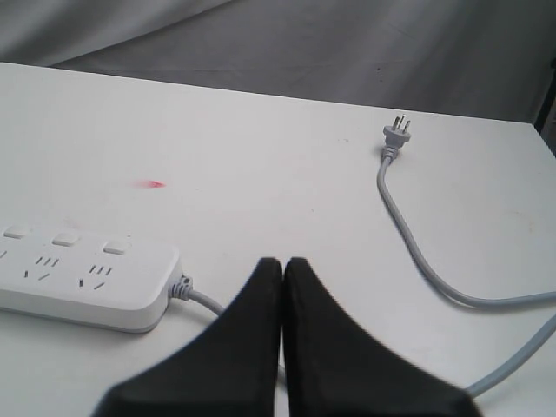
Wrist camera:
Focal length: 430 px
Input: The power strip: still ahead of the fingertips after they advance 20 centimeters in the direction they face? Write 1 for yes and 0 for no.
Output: 0
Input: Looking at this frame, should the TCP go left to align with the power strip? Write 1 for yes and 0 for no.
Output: 1
